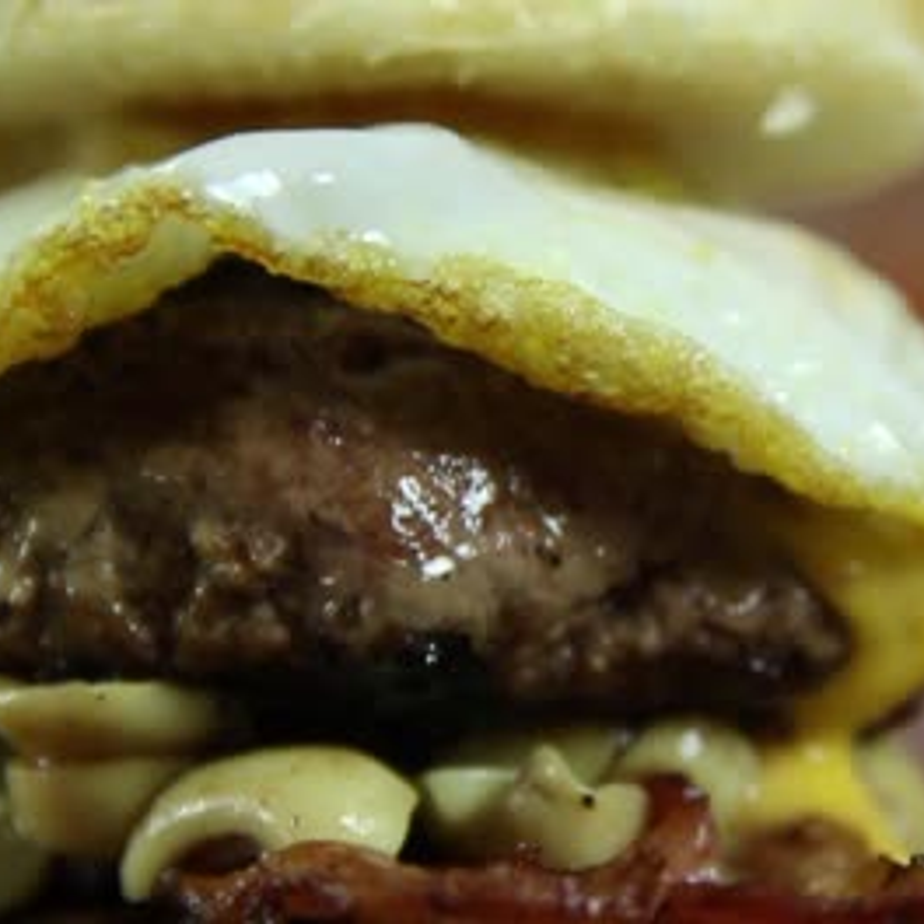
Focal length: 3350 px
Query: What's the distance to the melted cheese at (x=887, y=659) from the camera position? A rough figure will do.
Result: 0.23 m
